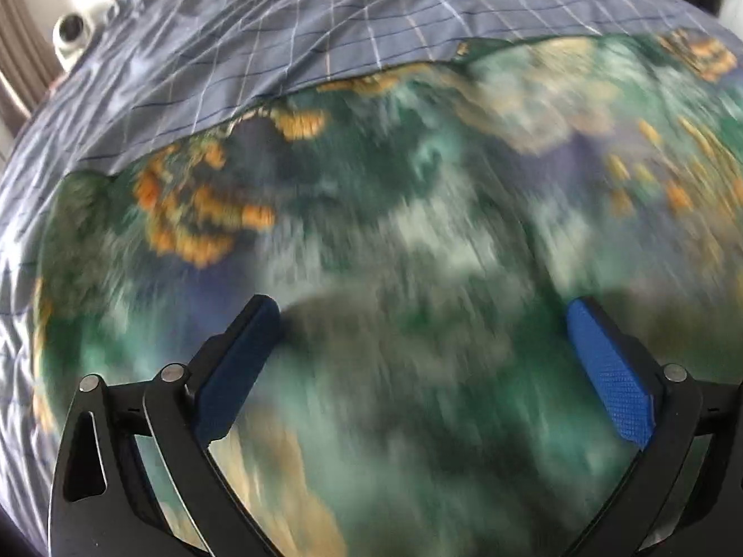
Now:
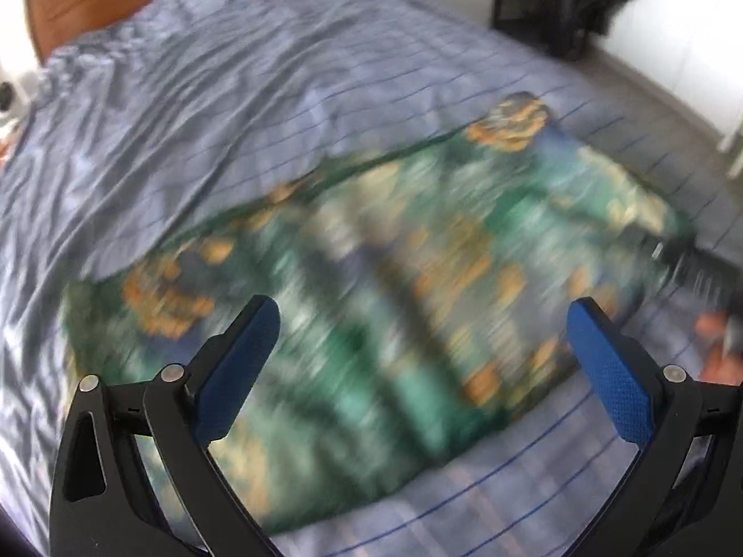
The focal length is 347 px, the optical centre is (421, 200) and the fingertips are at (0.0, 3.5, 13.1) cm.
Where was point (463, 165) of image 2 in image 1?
[666, 69]
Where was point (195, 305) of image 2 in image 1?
[240, 218]
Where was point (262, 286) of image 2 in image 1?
[380, 180]
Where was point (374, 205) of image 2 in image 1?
[569, 85]
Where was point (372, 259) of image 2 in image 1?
[580, 153]
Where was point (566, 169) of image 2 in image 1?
out of view
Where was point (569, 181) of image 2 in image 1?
out of view
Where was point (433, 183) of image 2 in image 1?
[643, 75]
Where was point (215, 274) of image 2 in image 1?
[287, 165]
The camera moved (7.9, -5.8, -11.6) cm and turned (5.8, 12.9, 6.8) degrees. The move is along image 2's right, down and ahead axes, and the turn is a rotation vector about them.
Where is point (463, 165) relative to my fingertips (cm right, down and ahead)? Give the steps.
In image 1: (666, 69)
Lens distortion: too large to triangulate
Depth by eye ≈ 35.4 cm
Right of the camera = (x − centre x) × depth ÷ focal length = (463 − 421) × 35.4 ÷ 347 = 4.3 cm
Down from the camera = (y − centre y) × depth ÷ focal length = (165 − 200) × 35.4 ÷ 347 = -3.6 cm
Offset = (right, down, depth) − fingertips = (4.3, -3.6, 35.4) − (0.0, 3.5, 13.1) = (4.3, -7.1, 22.3) cm
If I closed now, would that point be between the fingertips? no
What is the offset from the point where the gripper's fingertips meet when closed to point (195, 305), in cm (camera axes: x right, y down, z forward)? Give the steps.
In image 1: (240, 218)
Lens distortion: too large to triangulate
Depth by eye ≈ 23.6 cm
Right of the camera ≈ -18.9 cm
Down from the camera ≈ 8.8 cm
Offset = (right, down, depth) − fingertips = (-18.9, 8.8, 23.6) − (0.0, 3.5, 13.1) = (-18.9, 5.3, 10.5) cm
If I closed now, would that point be between the fingertips? no
